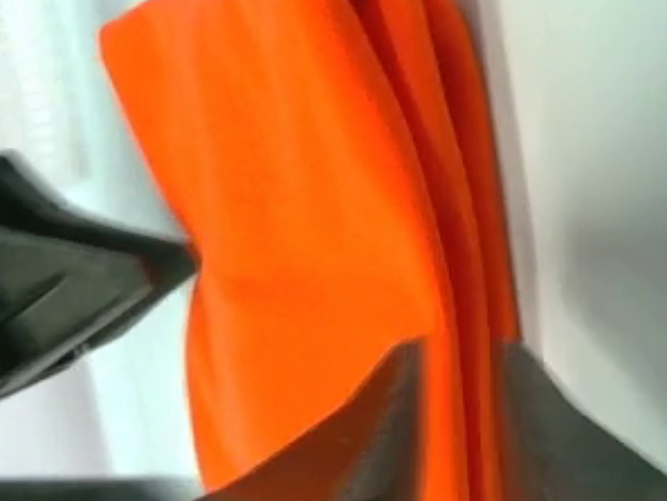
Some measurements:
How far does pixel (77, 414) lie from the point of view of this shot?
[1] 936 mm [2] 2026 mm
1
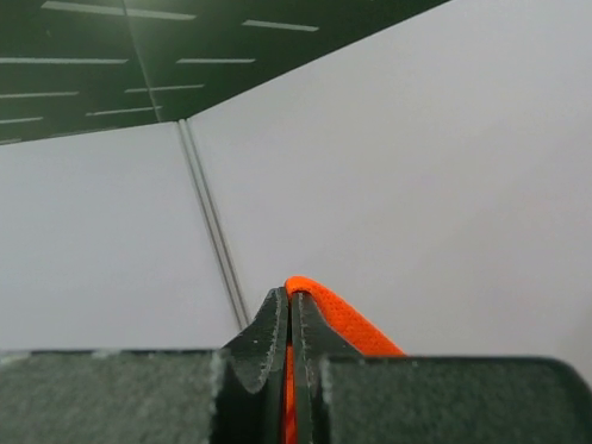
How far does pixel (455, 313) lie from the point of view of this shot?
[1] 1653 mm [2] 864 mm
2
